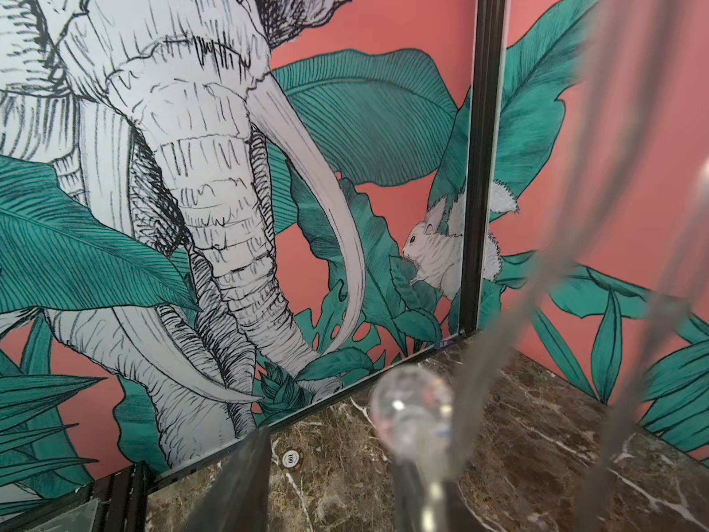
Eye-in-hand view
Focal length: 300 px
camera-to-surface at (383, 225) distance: 22 inches
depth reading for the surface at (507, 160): 23 inches
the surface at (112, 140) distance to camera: 13 inches
